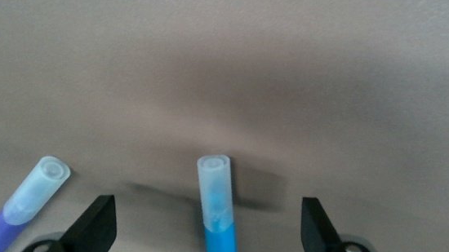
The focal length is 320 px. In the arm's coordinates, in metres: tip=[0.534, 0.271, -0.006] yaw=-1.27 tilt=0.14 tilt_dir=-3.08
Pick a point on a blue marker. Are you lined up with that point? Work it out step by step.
Blue marker: pixel (216, 215)
Where the gripper would land: (212, 205)
Offset right in the picture ≈ 0.003 m
Offset up in the picture ≈ 0.001 m
Picture right, in the arm's axes = (cos(yaw), sin(yaw)) = (cos(-1.27), sin(-1.27)) = (0.296, -0.955)
Picture up, in the arm's axes = (-sin(yaw), cos(yaw)) = (0.955, 0.296)
Move = offset right × picture right + offset up × picture up = 0.003 × (0.296, -0.955) + 0.001 × (0.955, 0.296) = (0.002, -0.003) m
Target = tip + move = (0.534, 0.271) + (0.002, -0.003) = (0.536, 0.268) m
Distance to move = √(0.002² + (-0.003)²) = 0.004 m
Lined up (within 0.02 m)? 0.004 < 0.02, so yes
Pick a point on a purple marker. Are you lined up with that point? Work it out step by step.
Purple marker: pixel (21, 210)
Where the gripper would land: (212, 205)
Offset right in the picture ≈ -0.093 m
Offset up in the picture ≈ 0.004 m
Picture right, in the arm's axes = (cos(yaw), sin(yaw)) = (cos(-1.27), sin(-1.27)) = (0.296, -0.955)
Picture up, in the arm's axes = (-sin(yaw), cos(yaw)) = (0.955, 0.296)
Move = offset right × picture right + offset up × picture up = -0.093 × (0.296, -0.955) + 0.004 × (0.955, 0.296) = (-0.024, 0.090) m
Target = tip + move = (0.534, 0.271) + (-0.024, 0.090) = (0.510, 0.361) m
Distance to move = √((-0.024)² + 0.090²) = 0.093 m
Lined up (within 0.02 m)? 0.093 ≥ 0.02, so no
